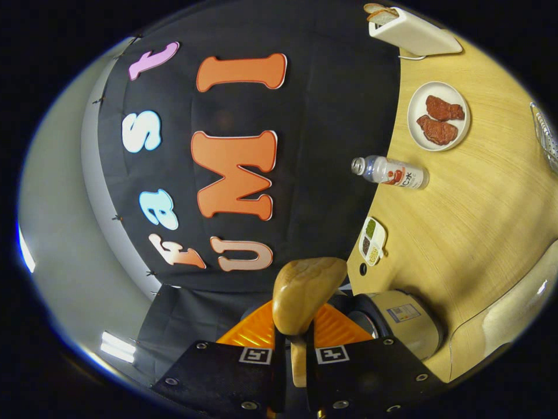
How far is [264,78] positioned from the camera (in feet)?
1.47

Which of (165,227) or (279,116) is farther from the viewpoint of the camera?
(165,227)

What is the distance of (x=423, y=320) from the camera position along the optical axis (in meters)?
0.19

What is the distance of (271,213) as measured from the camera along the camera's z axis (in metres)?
0.72

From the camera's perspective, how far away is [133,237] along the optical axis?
2.727 ft

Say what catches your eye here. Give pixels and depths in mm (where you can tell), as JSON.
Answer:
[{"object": "light-brown wooden spoon", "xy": [304, 294], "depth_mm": 82}, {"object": "pale wooden desk", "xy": [470, 215]}]

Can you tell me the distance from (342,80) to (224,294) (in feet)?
4.27

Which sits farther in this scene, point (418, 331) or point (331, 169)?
point (331, 169)

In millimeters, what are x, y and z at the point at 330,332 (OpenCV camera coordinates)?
(28, 79, 82)

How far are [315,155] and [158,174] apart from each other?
2.025 feet

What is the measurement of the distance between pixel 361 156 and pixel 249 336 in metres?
0.65

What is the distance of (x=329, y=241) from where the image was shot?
795 millimetres

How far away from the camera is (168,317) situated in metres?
0.86

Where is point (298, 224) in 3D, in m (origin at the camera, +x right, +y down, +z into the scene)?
(0.078, 0.071, 0.751)

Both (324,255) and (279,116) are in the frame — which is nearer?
(279,116)

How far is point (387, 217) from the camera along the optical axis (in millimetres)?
527

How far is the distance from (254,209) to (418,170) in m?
0.57

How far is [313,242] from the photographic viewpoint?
2.621 ft
